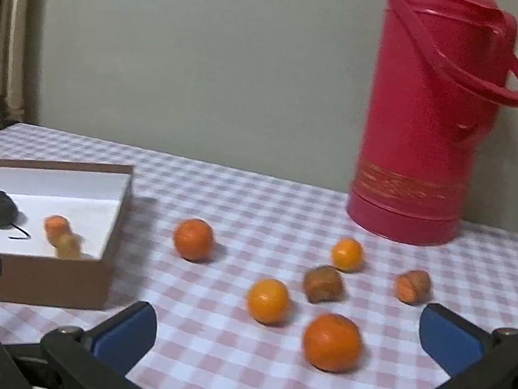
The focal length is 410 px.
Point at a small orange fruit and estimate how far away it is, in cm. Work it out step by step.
Position in the image: (331, 341)
Edges: (303, 337), (363, 349)
Size in pixels = sqrt((363 - 303)^2 + (349 - 337)^2) = 61 px
Real size: about 4.2 cm
Depth = focal length * real size / size in pixels = 410 * 4.2 / 61 = 28.2 cm
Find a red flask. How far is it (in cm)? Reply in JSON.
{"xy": [464, 34], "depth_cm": 38.0}
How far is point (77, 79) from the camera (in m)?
0.70
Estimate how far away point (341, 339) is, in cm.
25.9
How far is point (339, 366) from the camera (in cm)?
25.9
